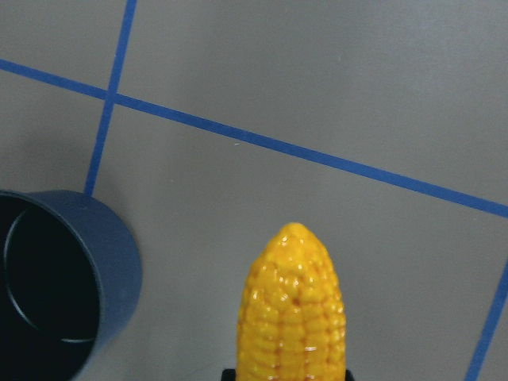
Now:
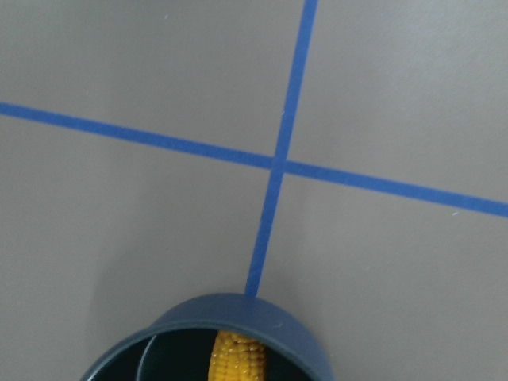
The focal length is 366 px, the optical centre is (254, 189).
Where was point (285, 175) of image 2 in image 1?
[115, 105]
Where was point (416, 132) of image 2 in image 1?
[211, 78]
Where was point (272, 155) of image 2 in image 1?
[106, 88]
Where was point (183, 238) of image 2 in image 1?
[41, 149]
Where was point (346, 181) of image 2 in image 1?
[159, 113]
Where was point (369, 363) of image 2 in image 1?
[168, 251]
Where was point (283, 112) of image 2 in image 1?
[116, 55]
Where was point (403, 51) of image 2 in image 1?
[206, 11]
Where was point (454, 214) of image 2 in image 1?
[235, 144]
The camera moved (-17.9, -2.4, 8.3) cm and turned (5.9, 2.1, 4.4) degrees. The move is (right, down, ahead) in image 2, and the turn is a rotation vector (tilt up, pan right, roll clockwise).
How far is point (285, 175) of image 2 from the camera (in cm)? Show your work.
Match in image 1: (115, 105)
Lens distortion: small
Corrected for the turn = (115, 105) rotated by (-5.9, -2.1, -4.4) degrees = (97, 154)
Shift in x = 97 - 285 = -188 px
Pixels from centre = 97 - 254 = -157 px
Depth = (focal length * move right - pixels from centre * move ahead) / shift = (366 * (-17.9) - (-157) * 8.3) / (-188) = (-6551.4 - (-1303.1)) / (-188) = -5248.3 / (-188) = 27.9 cm
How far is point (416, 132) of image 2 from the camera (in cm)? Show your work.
Match in image 1: (211, 78)
Lens distortion: small
Corrected for the turn = (211, 78) rotated by (-5.9, -2.1, -4.4) degrees = (192, 122)
Shift in x = 192 - 416 = -224 px
Pixels from centre = 192 - 254 = -62 px
Depth = (focal length * move right - pixels from centre * move ahead) / shift = (366 * (-17.9) - (-62) * 8.3) / (-224) = (-6551.4 - (-514.6)) / (-224) = -6036.8 / (-224) = 26.9 cm
